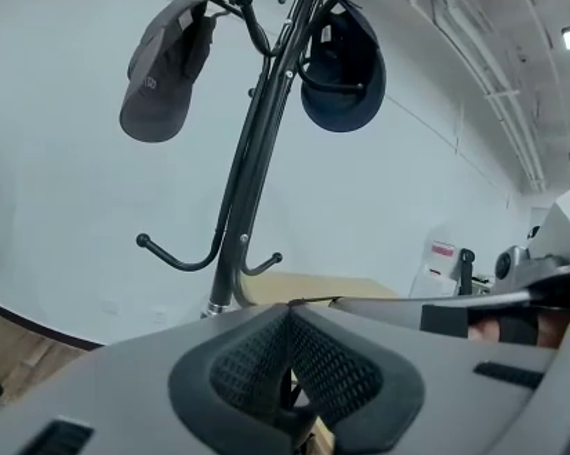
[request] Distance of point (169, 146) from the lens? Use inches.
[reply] 36.6 inches
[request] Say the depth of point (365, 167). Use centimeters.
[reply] 141.5 centimeters
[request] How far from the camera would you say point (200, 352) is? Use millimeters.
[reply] 69 millimeters
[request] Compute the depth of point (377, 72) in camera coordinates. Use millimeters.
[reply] 264 millimeters
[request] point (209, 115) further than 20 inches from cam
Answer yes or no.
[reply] yes
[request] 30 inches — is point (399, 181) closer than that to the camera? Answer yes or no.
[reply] no
